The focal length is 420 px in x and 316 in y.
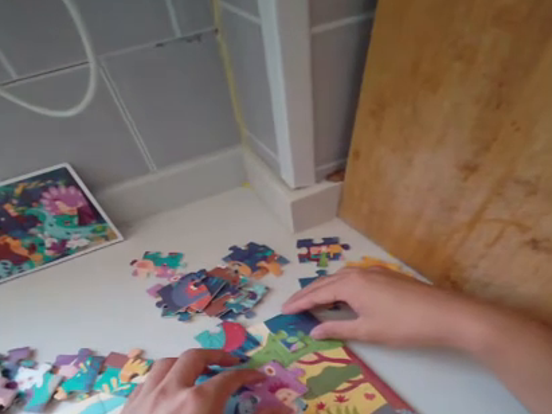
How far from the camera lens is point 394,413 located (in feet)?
0.901

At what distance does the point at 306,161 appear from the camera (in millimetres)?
436

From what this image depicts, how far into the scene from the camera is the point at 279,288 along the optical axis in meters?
0.400

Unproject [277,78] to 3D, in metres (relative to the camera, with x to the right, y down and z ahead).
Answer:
(0.001, -0.126, 0.369)

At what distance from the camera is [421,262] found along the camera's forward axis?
15.35 inches

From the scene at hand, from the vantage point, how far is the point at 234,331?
1.170ft

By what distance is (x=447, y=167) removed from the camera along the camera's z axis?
333mm

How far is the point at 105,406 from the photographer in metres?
0.299

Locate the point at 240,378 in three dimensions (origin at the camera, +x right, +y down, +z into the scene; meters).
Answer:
(-0.024, 0.158, 0.266)

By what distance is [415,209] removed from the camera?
37.6 centimetres

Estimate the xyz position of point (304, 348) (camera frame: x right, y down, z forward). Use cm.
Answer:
(2.6, 15.9, 33.4)

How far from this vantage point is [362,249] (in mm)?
442
